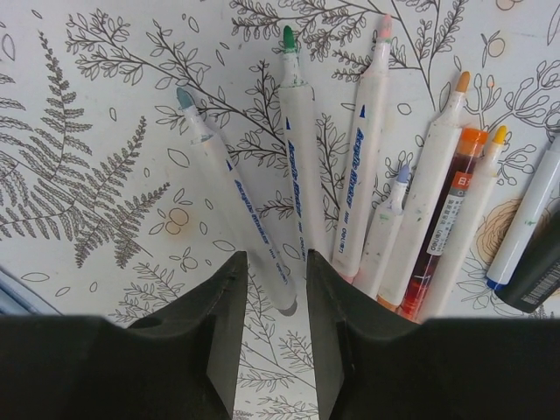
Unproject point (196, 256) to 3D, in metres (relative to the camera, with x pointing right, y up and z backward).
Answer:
(-0.040, -0.020, -0.162)

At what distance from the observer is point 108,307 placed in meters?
0.170

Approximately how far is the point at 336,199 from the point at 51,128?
121 mm

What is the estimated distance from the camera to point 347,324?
7.1 cm

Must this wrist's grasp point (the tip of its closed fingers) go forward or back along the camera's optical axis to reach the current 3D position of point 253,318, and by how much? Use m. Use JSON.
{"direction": "forward", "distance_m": 0.031}

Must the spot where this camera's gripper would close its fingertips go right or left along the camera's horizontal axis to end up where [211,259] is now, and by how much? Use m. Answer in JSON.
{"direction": "left", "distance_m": 0.031}

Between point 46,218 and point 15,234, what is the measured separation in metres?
0.017

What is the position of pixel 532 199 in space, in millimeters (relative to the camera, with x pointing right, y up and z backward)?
(116, 7, -156)

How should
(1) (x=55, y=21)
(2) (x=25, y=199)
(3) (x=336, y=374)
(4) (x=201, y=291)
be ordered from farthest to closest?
(2) (x=25, y=199)
(1) (x=55, y=21)
(4) (x=201, y=291)
(3) (x=336, y=374)

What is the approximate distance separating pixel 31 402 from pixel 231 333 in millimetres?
70

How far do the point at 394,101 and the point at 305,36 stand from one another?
0.044 m

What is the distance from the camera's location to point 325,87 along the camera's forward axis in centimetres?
13.6

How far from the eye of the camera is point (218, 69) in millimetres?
130

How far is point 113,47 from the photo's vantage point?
12.5 centimetres

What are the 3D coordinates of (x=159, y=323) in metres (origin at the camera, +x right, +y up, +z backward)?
(-0.025, -0.023, -0.072)

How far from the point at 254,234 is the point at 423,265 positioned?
0.082 metres

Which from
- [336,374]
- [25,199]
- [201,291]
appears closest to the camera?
[336,374]

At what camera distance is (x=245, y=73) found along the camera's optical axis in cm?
13.2

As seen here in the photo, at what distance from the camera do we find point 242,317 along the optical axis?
12.5 cm

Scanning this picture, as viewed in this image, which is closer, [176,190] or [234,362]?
[234,362]

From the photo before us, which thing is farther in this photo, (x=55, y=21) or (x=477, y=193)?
(x=477, y=193)

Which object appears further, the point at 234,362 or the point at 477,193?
the point at 477,193

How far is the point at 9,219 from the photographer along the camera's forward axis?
0.148m

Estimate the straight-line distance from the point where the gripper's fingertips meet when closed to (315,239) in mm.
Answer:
20

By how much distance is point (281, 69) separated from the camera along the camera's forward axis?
0.132 m

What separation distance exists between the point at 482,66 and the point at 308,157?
79 mm

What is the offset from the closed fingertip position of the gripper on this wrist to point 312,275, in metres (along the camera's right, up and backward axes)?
(0.013, -0.002, 0.030)
